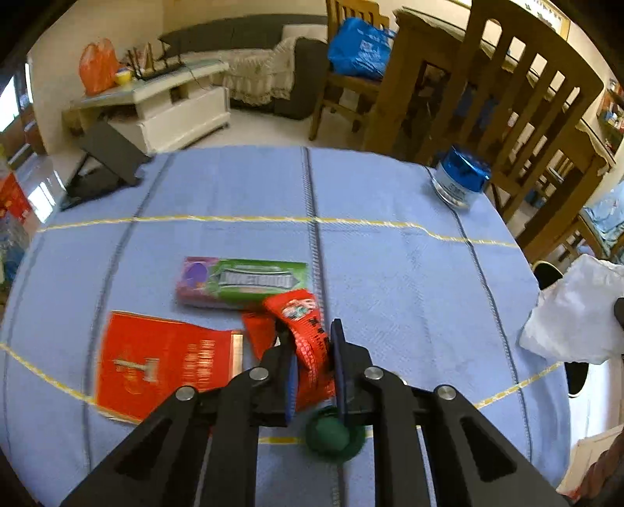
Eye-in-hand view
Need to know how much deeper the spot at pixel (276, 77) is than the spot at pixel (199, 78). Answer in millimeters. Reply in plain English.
In this image, the spot at pixel (276, 77) is behind the spot at pixel (199, 78) by roughly 236 millimetres.
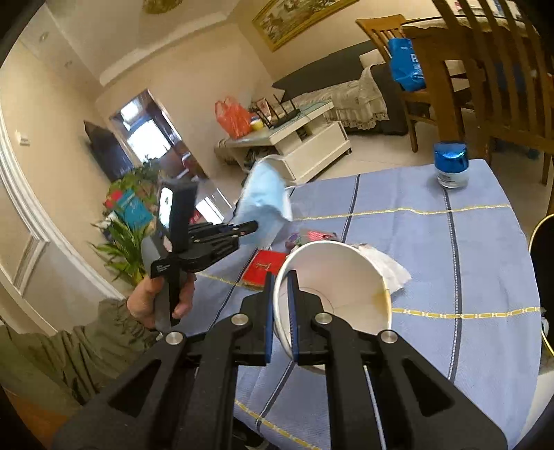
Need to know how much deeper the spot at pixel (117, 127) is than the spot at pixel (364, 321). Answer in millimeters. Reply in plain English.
In this image, the spot at pixel (117, 127) is behind the spot at pixel (364, 321) by roughly 2223 millimetres.
